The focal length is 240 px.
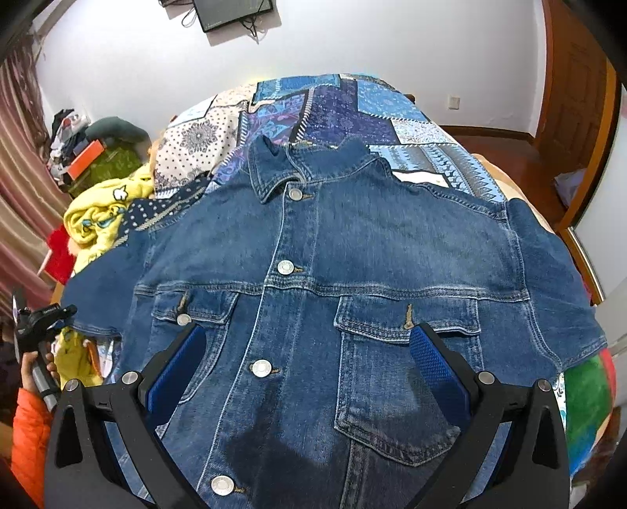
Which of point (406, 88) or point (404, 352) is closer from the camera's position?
point (404, 352)

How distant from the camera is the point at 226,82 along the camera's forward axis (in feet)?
3.55

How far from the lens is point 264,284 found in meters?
0.23

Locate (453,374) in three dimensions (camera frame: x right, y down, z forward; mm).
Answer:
(52, 41, 66)

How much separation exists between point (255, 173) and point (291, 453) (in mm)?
302

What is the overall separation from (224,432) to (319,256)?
0.18 metres

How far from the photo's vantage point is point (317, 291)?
0.22 m

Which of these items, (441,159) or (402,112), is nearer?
(441,159)

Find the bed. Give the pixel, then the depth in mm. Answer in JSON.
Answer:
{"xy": [333, 105], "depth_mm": 465}

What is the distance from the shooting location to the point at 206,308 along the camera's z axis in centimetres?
22.8

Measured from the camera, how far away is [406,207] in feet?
0.85

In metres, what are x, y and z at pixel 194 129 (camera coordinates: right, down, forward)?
(-0.285, -0.334, 0.511)

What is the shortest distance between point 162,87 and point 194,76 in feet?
0.78

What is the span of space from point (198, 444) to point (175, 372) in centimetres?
11.2

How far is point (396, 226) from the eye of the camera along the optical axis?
0.807 feet

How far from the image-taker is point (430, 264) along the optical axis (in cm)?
21.2

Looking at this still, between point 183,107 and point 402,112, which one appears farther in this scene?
point 183,107

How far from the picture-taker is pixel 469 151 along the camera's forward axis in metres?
1.18
